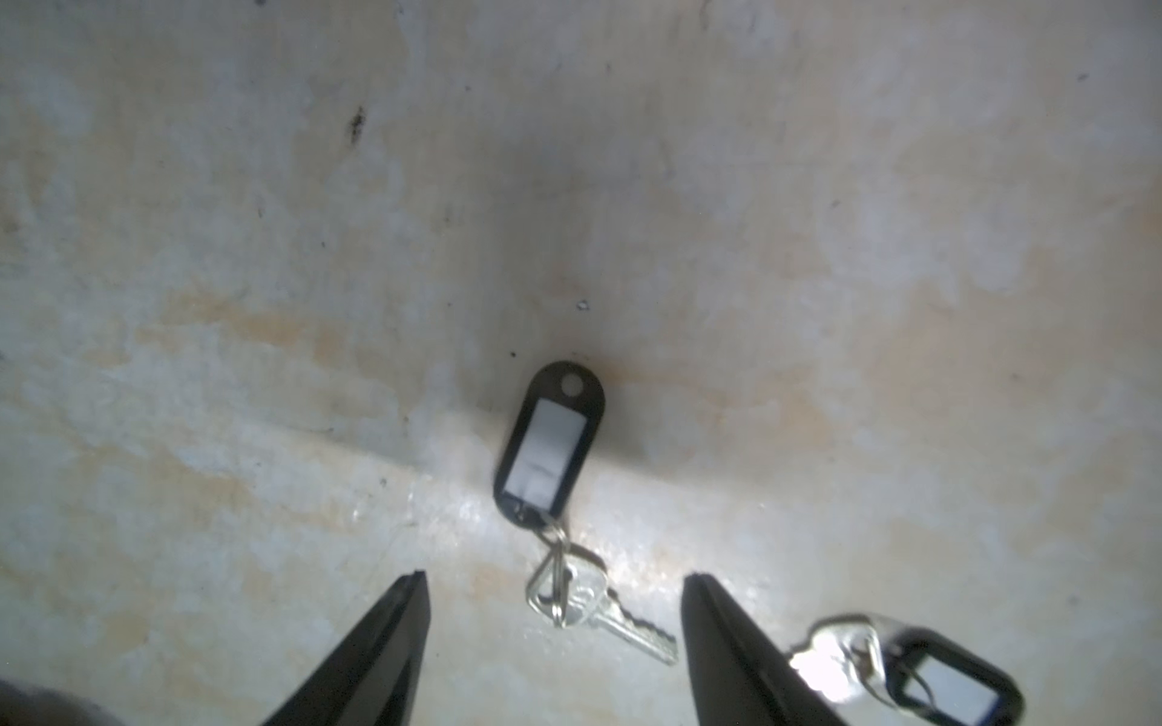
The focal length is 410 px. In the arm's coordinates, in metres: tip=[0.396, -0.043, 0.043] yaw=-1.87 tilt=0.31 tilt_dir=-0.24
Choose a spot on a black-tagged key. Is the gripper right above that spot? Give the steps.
Black-tagged key: at (549, 439)
Spot straight below the gripper: (570, 525)
Error right in the picture ≈ -0.006 m
Error up in the picture ≈ 0.026 m
Picture right, in the arm's axes = (cos(yaw), sin(yaw)) = (cos(-1.87), sin(-1.87)) = (-0.295, -0.956)
Picture up, in the arm's axes = (-sin(yaw), cos(yaw)) = (0.956, -0.295)
Move = error right * picture right + error up * picture up = -0.006 * (-0.295, -0.956) + 0.026 * (0.956, -0.295) = (0.027, -0.002) m
Target = tip + move = (0.396, -0.043) + (0.027, -0.002) = (0.423, -0.045) m
Distance to move = sqrt(0.027^2 + (-0.002)^2) = 0.027 m
Lined up (within 0.02 m)? 0.027 >= 0.02, so no
